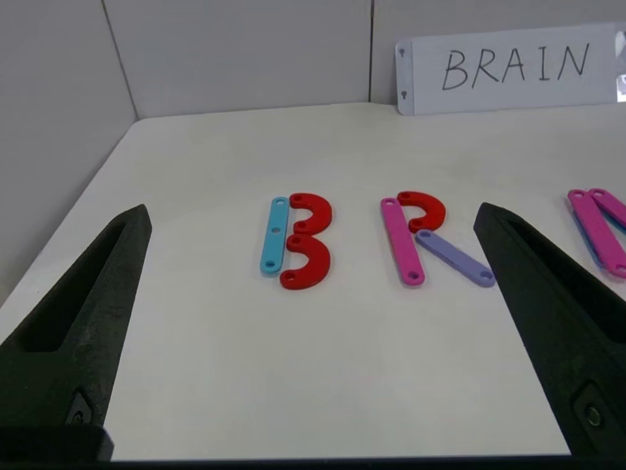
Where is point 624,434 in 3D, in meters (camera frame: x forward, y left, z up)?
(0.074, -0.052, -0.033)

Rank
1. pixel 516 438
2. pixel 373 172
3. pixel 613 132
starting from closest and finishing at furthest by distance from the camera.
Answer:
pixel 516 438
pixel 373 172
pixel 613 132

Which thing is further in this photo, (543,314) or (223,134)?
(223,134)

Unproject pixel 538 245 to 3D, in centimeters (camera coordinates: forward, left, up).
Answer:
(10.7, -5.5, -0.2)

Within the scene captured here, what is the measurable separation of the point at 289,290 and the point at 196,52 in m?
0.467

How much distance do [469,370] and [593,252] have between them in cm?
18.1

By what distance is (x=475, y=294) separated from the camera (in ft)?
1.192

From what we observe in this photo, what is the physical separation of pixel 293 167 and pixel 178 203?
0.505 feet

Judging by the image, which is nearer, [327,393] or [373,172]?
[327,393]

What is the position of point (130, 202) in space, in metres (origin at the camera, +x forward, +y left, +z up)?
(0.506, 0.226, 0.040)

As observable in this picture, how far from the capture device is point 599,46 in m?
0.637

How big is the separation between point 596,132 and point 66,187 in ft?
2.248

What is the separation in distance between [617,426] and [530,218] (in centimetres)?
39.9

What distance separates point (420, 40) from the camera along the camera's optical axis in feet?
2.115

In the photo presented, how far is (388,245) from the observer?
417mm

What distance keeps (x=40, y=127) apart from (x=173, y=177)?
6.36 inches

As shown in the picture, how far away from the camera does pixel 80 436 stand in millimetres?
61

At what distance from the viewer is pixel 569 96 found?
0.642 meters

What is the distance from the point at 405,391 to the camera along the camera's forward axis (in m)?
0.298

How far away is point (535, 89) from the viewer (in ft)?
2.109

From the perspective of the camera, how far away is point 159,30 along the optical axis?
63.2 cm

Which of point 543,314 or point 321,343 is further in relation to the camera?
point 321,343

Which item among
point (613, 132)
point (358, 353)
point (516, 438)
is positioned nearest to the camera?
point (516, 438)
